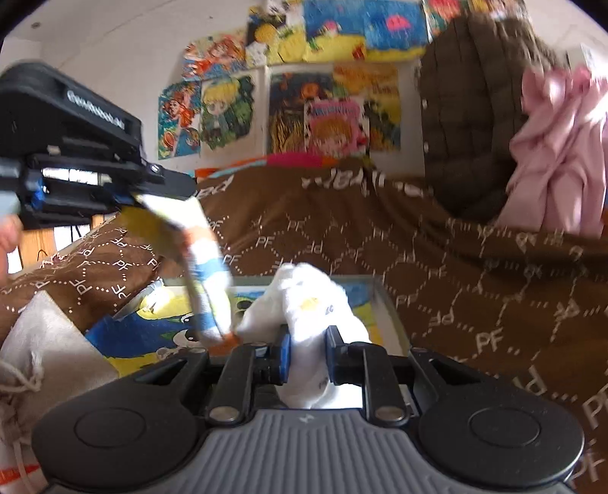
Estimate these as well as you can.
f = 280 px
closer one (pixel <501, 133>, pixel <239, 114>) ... Pixel <501, 133>.
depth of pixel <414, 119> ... 93.9 cm.
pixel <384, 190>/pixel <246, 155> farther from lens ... Pixel <246, 155>.
